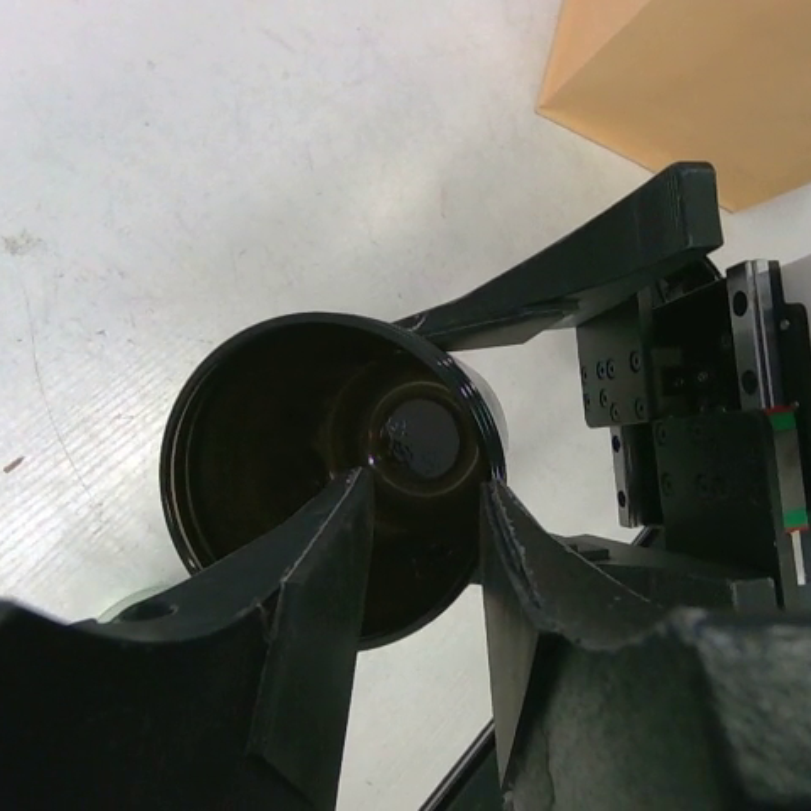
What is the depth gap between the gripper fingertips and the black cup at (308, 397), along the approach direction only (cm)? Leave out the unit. 6.6
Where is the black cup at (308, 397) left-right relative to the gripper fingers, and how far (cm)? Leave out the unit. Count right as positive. -4.3
